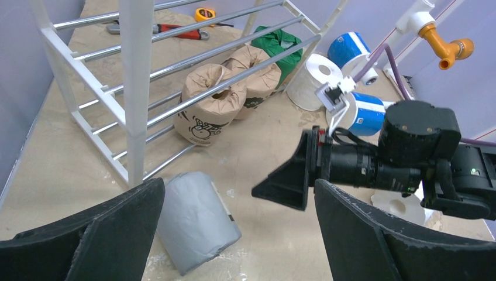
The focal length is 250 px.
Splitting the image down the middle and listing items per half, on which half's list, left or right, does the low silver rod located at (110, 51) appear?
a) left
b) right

a

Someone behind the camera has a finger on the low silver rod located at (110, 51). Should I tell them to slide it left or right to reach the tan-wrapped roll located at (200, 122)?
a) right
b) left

a

